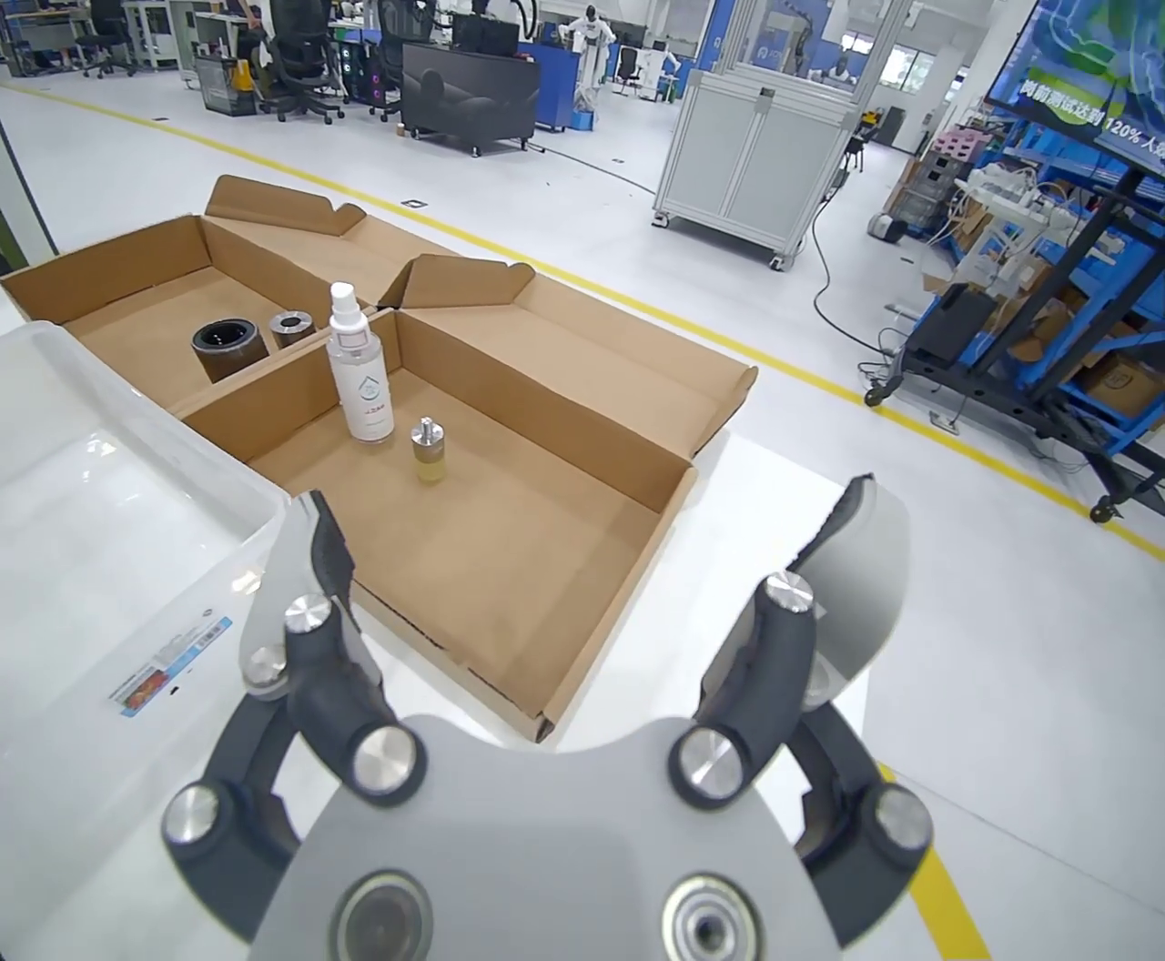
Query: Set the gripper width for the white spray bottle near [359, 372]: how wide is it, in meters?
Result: Around 0.040 meters across.
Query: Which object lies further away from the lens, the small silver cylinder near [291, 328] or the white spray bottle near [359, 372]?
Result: The small silver cylinder.
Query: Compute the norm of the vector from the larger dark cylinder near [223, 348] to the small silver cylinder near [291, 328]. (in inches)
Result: Somewhere around 2.8 inches.
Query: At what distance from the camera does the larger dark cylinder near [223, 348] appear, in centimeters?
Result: The depth is 35.0 centimeters.
